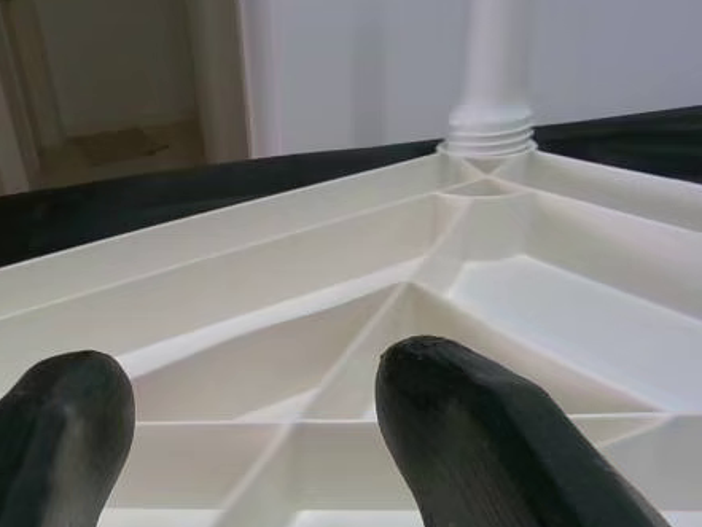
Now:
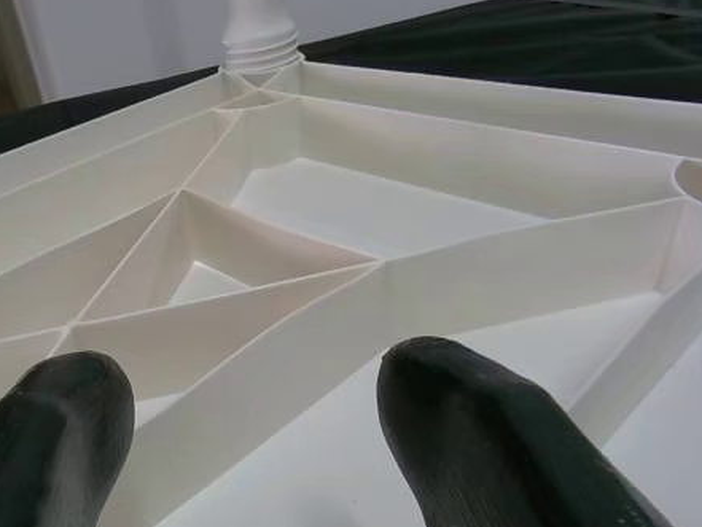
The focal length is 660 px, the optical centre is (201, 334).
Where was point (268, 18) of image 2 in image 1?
[505, 102]
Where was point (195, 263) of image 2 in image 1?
hidden
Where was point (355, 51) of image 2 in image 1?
[582, 135]
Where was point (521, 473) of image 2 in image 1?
on the gripper
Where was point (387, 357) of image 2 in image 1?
on the gripper
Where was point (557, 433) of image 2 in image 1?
on the gripper
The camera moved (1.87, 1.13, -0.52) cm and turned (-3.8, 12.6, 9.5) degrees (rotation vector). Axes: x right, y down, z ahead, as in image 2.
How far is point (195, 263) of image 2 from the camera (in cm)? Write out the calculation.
Same point in image 1: hidden, so can't triangulate
Depth by eye ~ 26.0 cm
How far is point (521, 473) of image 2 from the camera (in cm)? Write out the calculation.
Same point in image 1: it moves with the camera, so can't triangulate
Depth by eye ~ 6.9 cm
